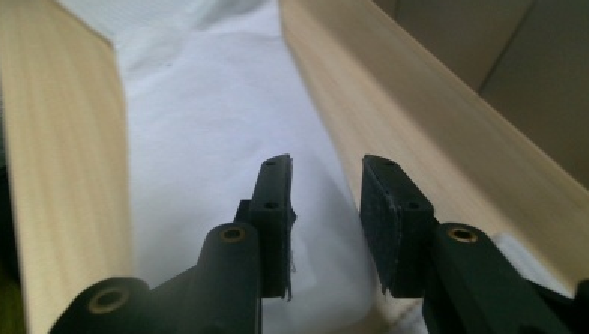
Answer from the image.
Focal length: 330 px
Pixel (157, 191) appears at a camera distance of 13.5 centimeters.
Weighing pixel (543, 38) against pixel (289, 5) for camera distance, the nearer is pixel (543, 38).
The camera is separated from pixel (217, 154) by 14.1 centimeters.
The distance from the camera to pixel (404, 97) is 14.7 centimeters.
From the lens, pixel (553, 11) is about 9.6 centimeters away.
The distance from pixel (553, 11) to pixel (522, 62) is 2.1 centimeters.
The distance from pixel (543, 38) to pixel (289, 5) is 12.6 centimeters.
